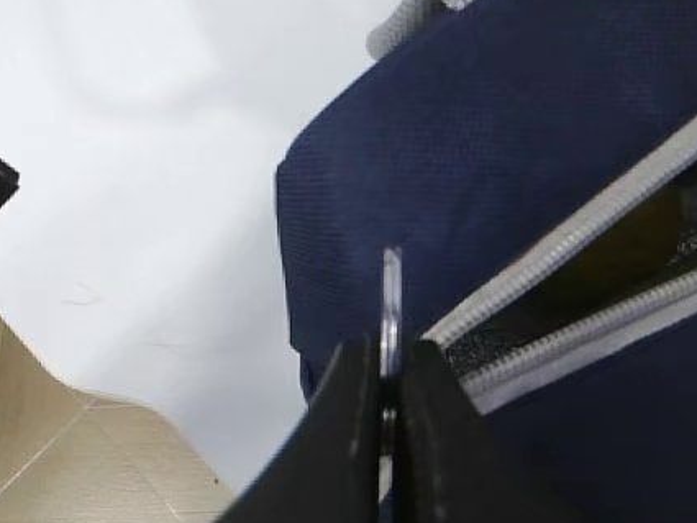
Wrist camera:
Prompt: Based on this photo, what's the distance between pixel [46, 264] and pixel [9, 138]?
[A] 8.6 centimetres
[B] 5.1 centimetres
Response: [A] 8.6 centimetres

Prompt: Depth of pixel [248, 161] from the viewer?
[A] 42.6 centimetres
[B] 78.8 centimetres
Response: [A] 42.6 centimetres

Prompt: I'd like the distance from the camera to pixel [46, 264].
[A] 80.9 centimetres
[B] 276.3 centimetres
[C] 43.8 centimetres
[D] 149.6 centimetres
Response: [C] 43.8 centimetres

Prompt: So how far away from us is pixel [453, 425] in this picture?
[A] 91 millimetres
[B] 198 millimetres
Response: [A] 91 millimetres

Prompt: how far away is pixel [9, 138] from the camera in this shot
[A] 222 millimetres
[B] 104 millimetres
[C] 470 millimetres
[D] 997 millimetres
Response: [C] 470 millimetres

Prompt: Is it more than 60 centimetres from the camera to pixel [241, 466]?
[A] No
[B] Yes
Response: [A] No

